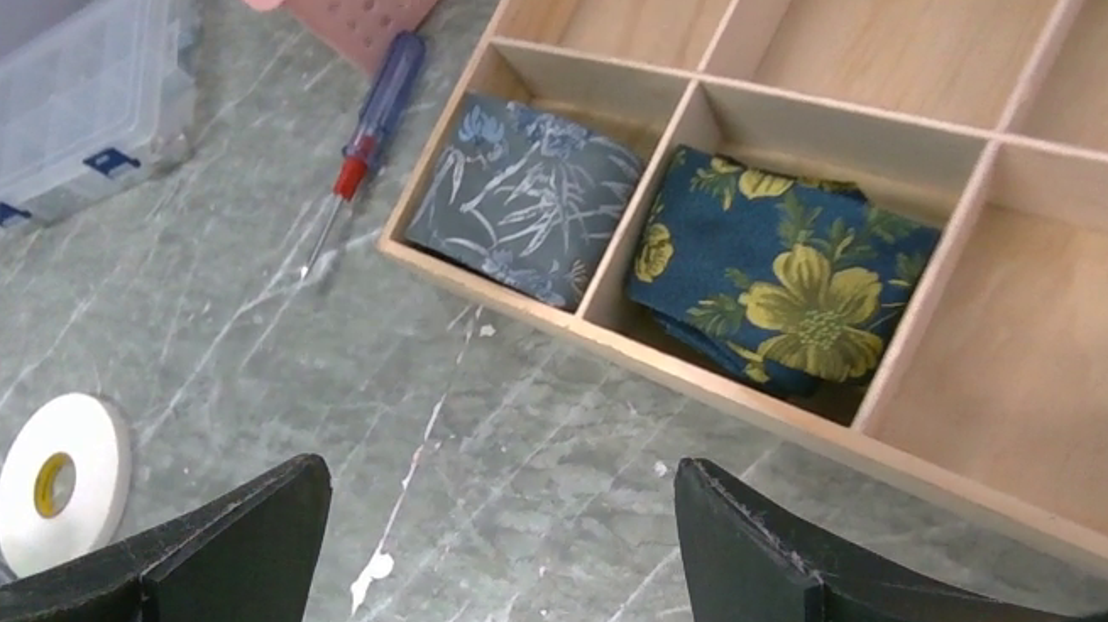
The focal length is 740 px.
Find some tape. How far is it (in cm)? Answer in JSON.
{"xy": [70, 443], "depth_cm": 47.0}
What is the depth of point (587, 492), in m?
0.32
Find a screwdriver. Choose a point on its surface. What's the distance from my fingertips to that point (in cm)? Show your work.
Where the fingertips would meet: at (500, 472), depth ≈ 14.9 cm
Screwdriver: at (388, 95), depth ≈ 41.4 cm
Forward = object depth − fingertip depth = 41.4 − 14.9 = 26.5 cm
Right of the fingertips ≈ -7.4 cm
Down from the fingertips ≈ -18.0 cm
Distance = √(forward² + right² + down²) = √(26.5² + (-7.4)² + (-18.0)²) = 32.9 cm
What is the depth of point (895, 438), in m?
0.27
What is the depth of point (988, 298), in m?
0.27
